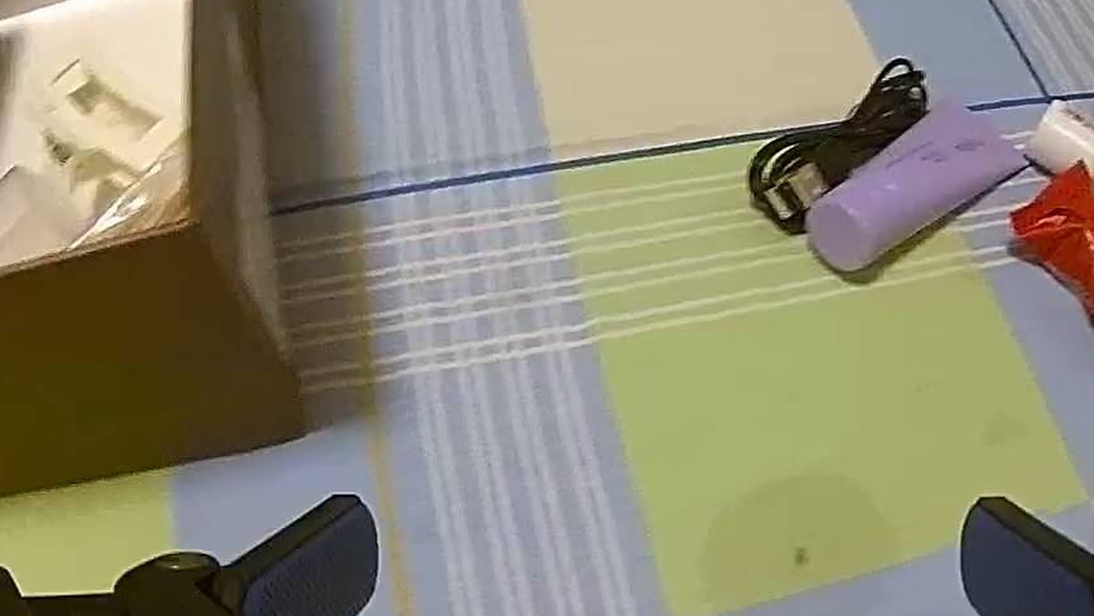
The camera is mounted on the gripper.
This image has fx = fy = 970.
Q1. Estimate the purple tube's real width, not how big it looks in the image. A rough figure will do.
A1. 0.03 metres

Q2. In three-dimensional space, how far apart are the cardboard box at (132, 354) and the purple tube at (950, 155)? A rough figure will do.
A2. 0.29 metres

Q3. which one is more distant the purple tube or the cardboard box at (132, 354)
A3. the purple tube

